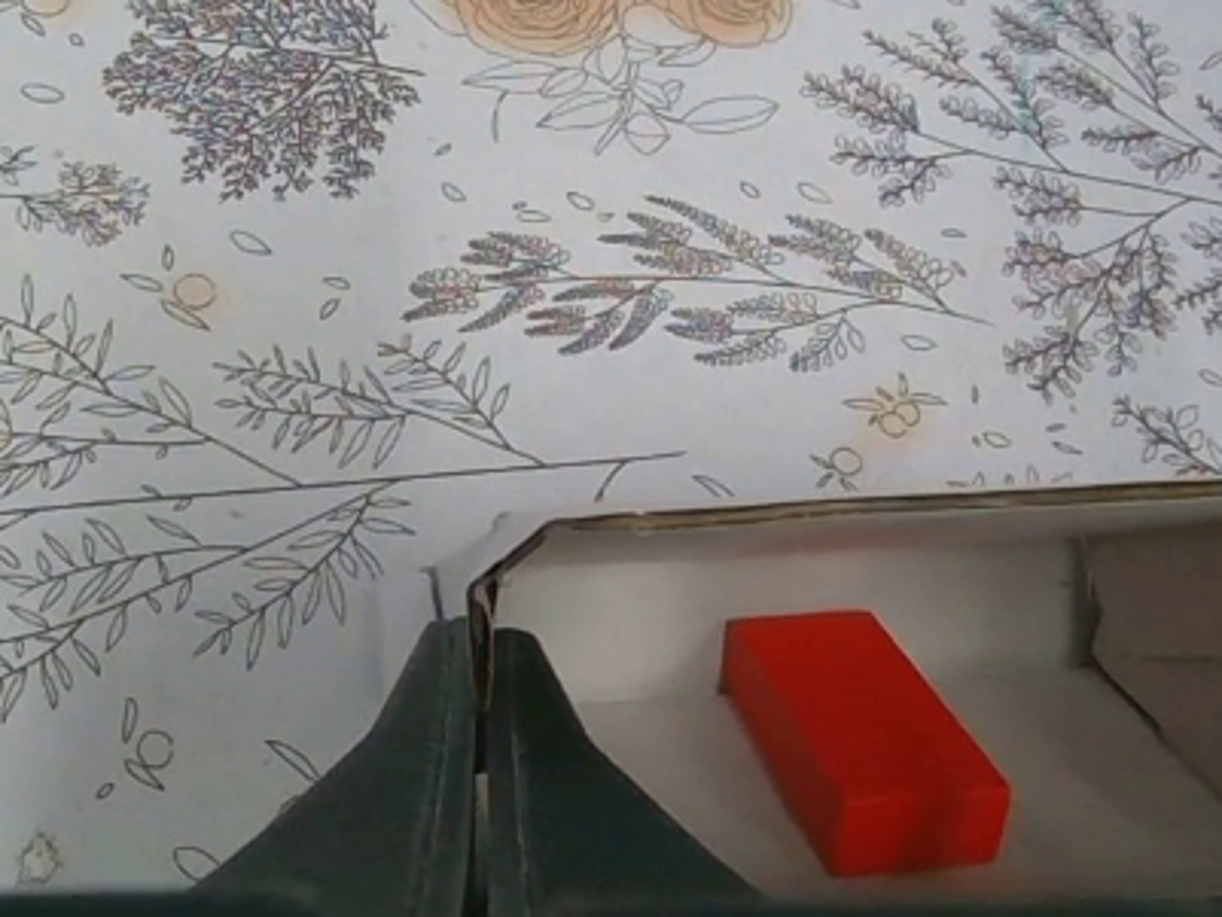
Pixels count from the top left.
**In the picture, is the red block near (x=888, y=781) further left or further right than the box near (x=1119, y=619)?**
left

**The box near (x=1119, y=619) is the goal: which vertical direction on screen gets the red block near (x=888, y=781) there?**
up

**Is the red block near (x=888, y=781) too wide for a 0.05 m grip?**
no

